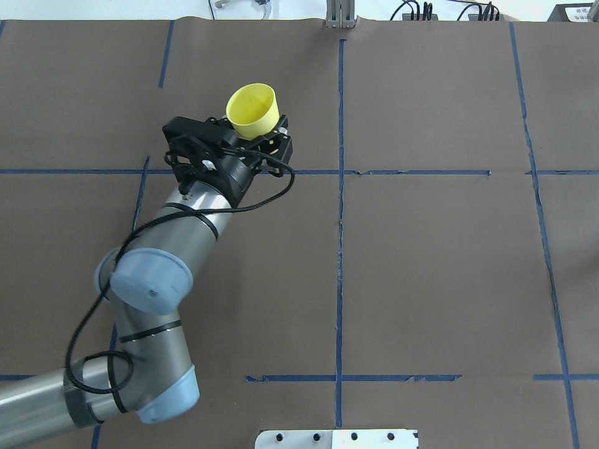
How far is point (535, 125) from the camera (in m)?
0.94
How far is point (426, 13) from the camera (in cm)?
111.1
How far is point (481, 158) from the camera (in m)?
0.91
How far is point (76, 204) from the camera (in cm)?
86.3
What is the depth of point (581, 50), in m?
1.02
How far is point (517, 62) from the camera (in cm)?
100.2
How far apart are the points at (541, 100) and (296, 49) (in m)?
0.57
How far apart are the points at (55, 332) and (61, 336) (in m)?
0.01
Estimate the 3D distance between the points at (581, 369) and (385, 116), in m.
0.62
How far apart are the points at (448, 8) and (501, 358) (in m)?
0.94
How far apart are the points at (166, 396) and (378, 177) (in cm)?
55.4
